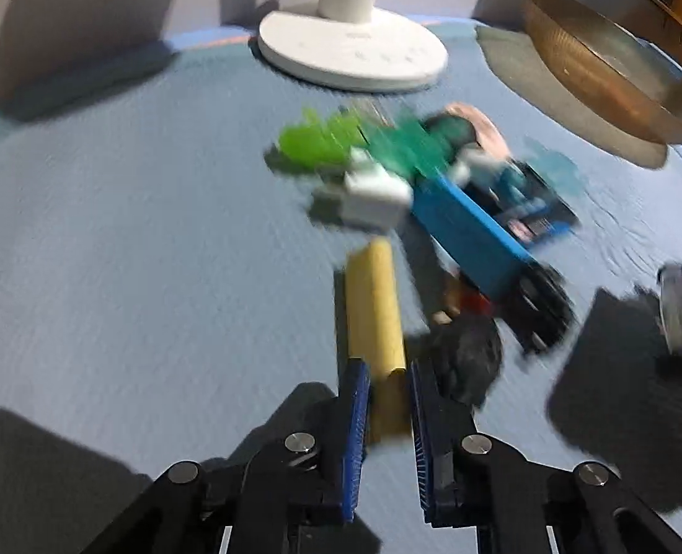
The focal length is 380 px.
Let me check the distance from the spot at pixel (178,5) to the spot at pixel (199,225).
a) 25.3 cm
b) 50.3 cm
a) 25.3 cm
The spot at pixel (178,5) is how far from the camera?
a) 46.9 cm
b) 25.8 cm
b) 25.8 cm
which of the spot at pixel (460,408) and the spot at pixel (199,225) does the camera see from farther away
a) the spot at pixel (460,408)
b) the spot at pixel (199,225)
b) the spot at pixel (199,225)
